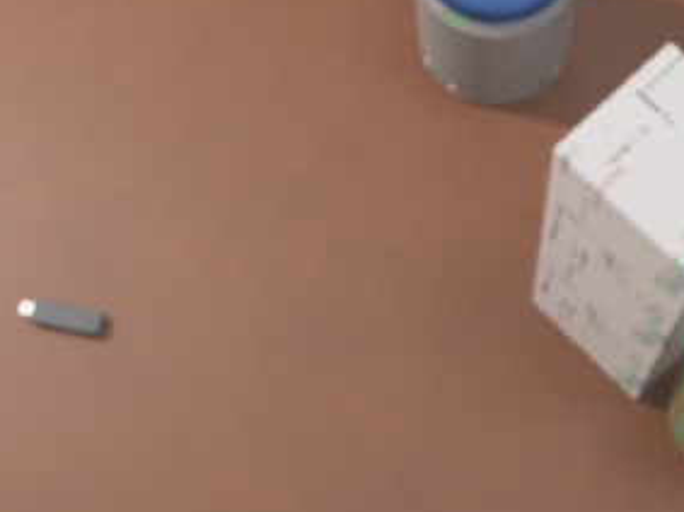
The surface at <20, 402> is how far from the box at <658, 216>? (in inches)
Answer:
14.2
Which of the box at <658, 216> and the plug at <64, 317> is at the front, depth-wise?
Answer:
box
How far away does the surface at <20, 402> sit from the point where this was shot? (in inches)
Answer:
27.2
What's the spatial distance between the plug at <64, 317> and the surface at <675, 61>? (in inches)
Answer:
13.8
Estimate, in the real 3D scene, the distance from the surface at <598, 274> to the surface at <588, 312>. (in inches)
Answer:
2.3
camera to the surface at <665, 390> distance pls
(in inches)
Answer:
25.9
